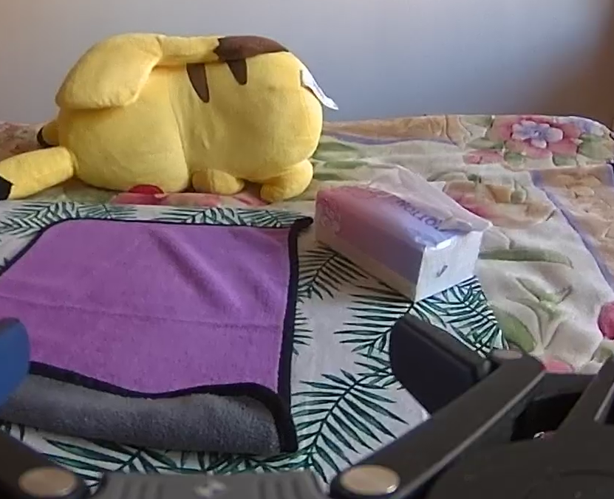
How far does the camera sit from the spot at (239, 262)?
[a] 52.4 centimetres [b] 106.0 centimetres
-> a
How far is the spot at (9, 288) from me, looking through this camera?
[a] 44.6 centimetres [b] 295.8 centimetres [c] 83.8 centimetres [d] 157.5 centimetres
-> a
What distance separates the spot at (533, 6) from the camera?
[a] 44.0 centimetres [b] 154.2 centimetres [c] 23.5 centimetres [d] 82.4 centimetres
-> b
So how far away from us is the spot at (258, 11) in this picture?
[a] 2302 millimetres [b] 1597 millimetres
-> b
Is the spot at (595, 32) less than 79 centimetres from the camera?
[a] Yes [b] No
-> b
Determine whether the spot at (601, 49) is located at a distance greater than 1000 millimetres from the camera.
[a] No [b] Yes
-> b
